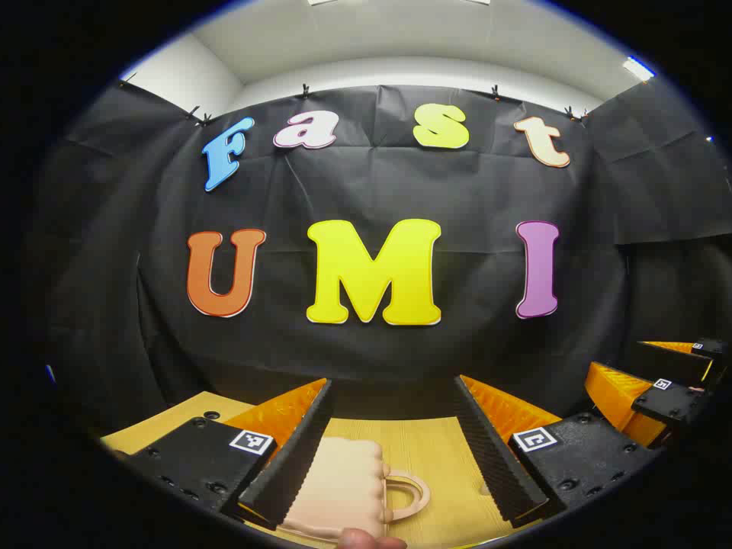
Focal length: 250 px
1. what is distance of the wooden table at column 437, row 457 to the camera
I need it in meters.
Roughly 0.36 m.
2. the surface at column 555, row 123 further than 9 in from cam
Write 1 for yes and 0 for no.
1
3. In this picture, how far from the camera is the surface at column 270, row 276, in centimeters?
It's 60 cm away.
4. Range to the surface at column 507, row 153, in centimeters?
Roughly 56 cm from the viewpoint.
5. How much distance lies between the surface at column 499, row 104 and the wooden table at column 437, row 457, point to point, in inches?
Roughly 48 in in a straight line.
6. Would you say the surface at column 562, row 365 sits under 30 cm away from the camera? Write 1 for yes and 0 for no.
0
